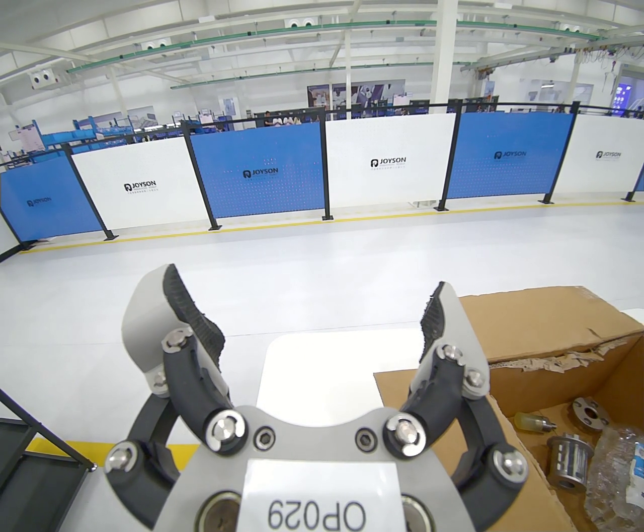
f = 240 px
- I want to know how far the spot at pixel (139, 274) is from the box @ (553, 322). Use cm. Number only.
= 263.4
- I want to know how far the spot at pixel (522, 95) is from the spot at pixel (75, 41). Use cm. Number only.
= 1546.3
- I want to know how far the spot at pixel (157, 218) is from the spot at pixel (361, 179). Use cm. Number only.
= 251.3
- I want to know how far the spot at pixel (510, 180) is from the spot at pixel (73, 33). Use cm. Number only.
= 1213.6
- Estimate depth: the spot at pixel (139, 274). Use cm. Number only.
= 213.2
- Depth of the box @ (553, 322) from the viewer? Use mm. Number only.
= 331
